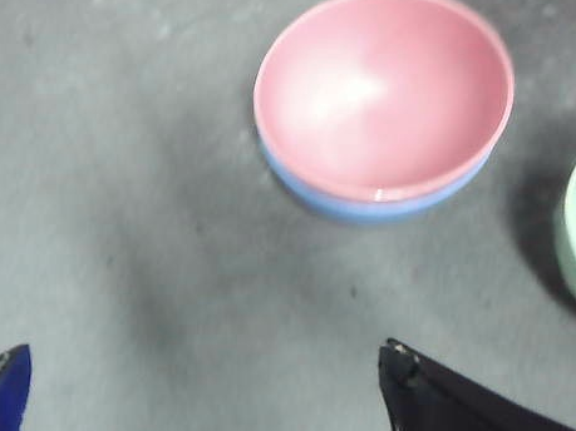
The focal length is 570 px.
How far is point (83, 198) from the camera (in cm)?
46.8
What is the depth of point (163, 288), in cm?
42.6
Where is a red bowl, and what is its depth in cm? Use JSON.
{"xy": [384, 87], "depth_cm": 42.6}
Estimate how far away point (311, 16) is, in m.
0.39
